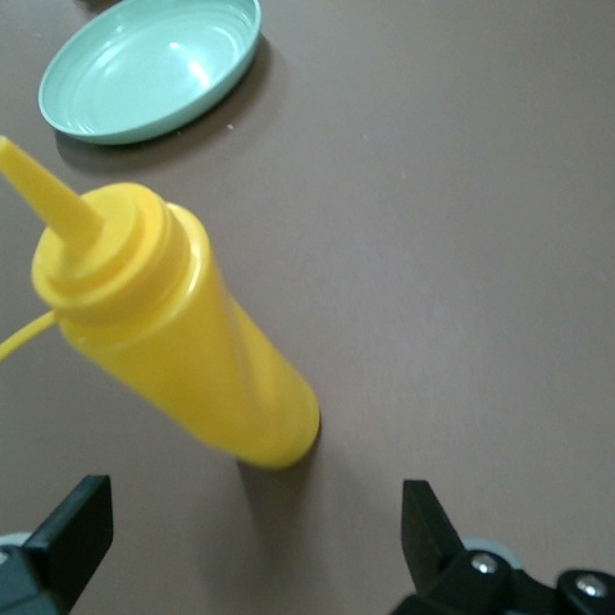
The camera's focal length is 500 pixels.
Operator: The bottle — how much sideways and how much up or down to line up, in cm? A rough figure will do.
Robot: left by 3 cm and up by 7 cm
